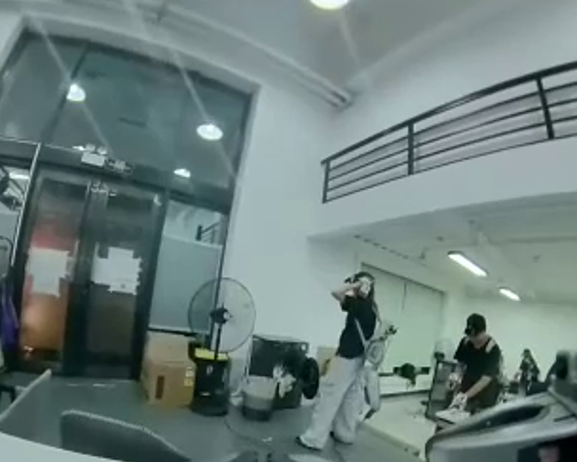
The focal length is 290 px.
Question: Is pixel (325, 137) less than 25ft from the camera?
Answer: Yes

Question: Is pixel (454, 293) less than 30ft from the camera?
Answer: Yes

Question: Is pixel (166, 371) less than 4ft from the camera?
Answer: No

Question: Is pixel (69, 270) less than 20ft from the camera?
Answer: Yes

Question: Is pixel (306, 390) less than 20ft from the camera?
Answer: Yes

Question: Is pixel (448, 170) less than 4ft from the camera?
Answer: No

